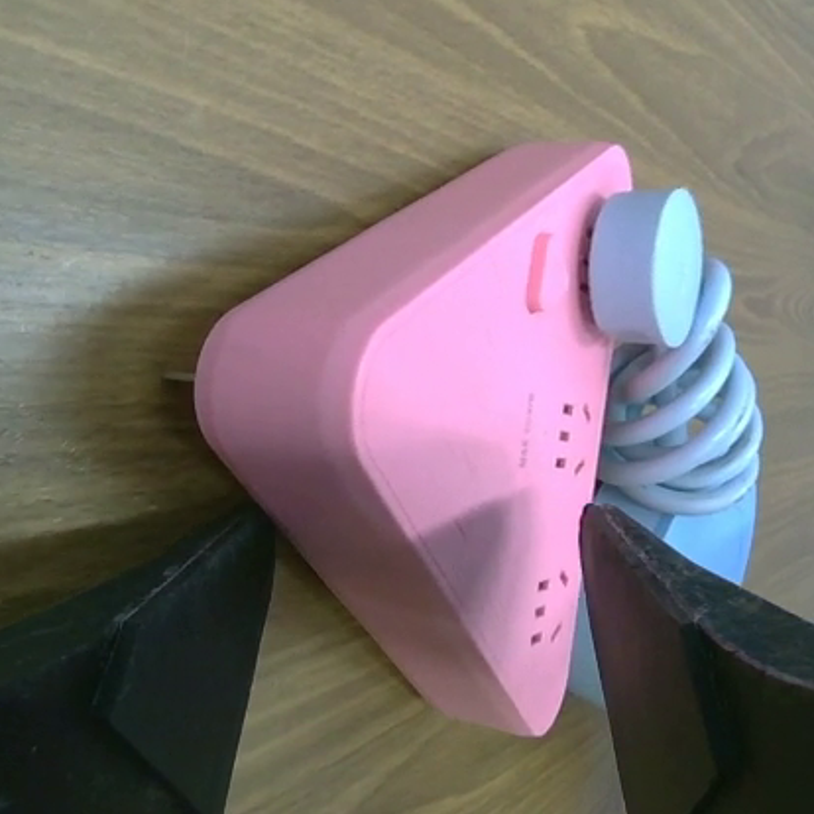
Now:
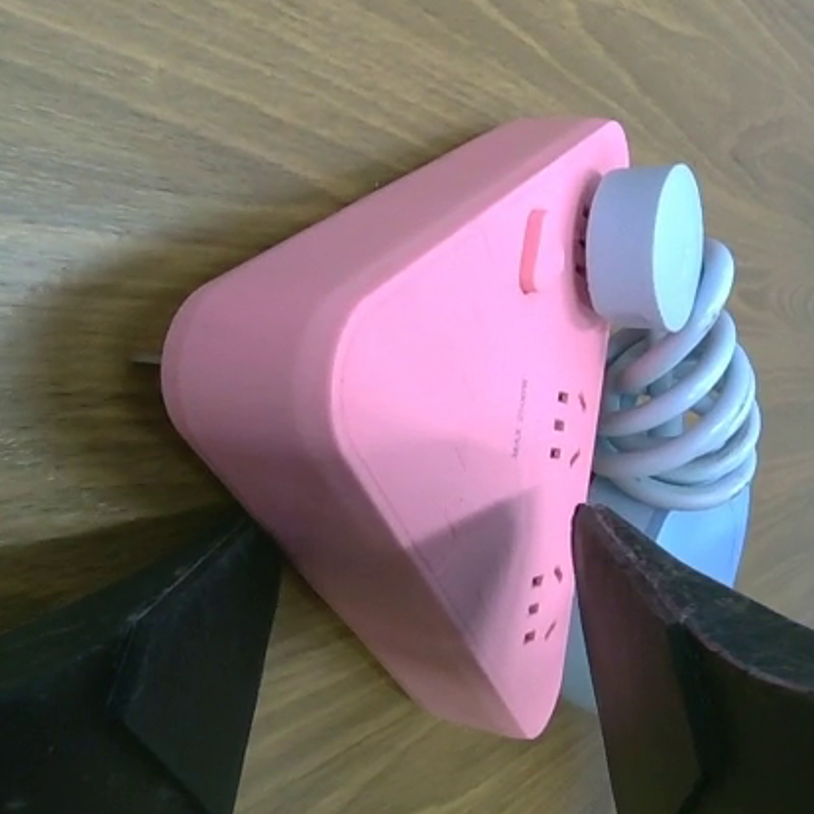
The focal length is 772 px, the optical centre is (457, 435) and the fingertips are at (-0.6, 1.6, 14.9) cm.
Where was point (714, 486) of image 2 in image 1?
[717, 492]
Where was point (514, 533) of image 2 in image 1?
[522, 540]
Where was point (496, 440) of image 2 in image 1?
[504, 451]
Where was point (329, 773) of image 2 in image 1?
[357, 761]
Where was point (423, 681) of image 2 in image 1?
[434, 679]
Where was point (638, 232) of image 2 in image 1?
[638, 254]
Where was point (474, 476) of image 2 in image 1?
[484, 486]
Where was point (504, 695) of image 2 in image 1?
[512, 693]
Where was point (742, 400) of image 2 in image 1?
[742, 409]
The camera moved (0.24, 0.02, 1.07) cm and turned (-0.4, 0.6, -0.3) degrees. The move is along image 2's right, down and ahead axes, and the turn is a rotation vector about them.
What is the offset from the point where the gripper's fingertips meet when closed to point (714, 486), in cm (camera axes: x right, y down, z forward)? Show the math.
Same point in image 1: (717, 492)
Lens distortion: small
Corrected for the turn = (717, 492) rotated by (0.4, -0.6, 0.3) degrees = (708, 488)
Disparity in x = 708 − 714 = -6 px, too small to triangulate
Depth ≈ 20.1 cm
Right of the camera = (x − centre x) × depth / focal length = (714 − 457) × 20.1 / 772 = 6.7 cm
Down from the camera = (y − centre y) × depth / focal length = (486 − 435) × 20.1 / 772 = 1.3 cm
Offset = (right, down, depth) − fingertips = (6.7, 1.3, 20.1) − (-0.6, 1.6, 14.9) = (7.3, -0.3, 5.2) cm
If I closed now, would that point be between the fingertips? no
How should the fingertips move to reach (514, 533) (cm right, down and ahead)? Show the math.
Same point in image 1: (522, 540)
Lens distortion: small
Corrected for the turn = (522, 540) rotated by (0.4, -0.6, 0.3) degrees = (513, 535)
Disparity in y = 535 − 533 = 2 px, too small to triangulate
Depth ≈ 15.2 cm
Right of the camera = (x − centre x) × depth / focal length = (514 − 457) × 15.2 / 772 = 1.1 cm
Down from the camera = (y − centre y) × depth / focal length = (533 − 435) × 15.2 / 772 = 1.9 cm
Offset = (right, down, depth) − fingertips = (1.1, 1.9, 15.2) − (-0.6, 1.6, 14.9) = (1.7, 0.3, 0.3) cm
If I closed now, would that point be between the fingertips? yes
